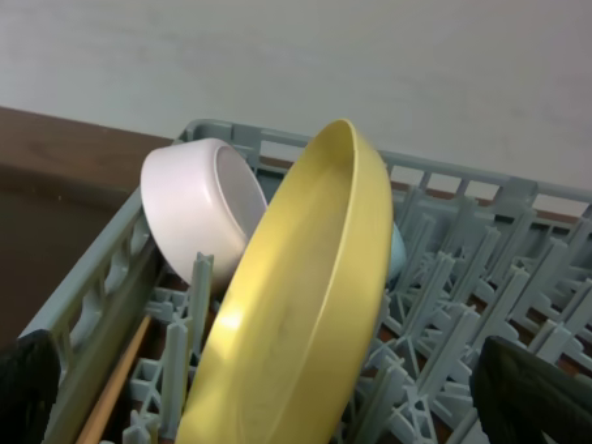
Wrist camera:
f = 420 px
- end effector centering move for the wooden chopstick at pixel <116, 388> (metres; positive means right and up): [-0.084, -0.120]
- the wooden chopstick at pixel <116, 388> offset from the jaw tips along pointing direction (metres): 0.107
- lens-to-plate at pixel <299, 297> distance (metres): 0.239
- side offset from the gripper to the plate at pixel <299, 297> (metres; count right as positive): +0.020
